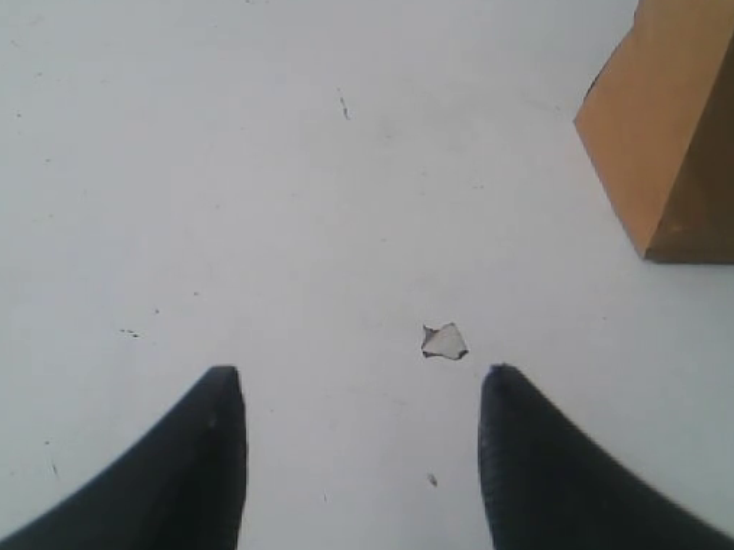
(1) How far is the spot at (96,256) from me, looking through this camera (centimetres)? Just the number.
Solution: 37.9
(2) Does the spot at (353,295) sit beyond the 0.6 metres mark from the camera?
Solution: no
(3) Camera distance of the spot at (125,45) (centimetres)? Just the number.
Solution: 55.5
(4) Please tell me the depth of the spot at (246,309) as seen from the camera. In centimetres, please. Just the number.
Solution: 35.6
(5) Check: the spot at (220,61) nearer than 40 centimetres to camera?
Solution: no
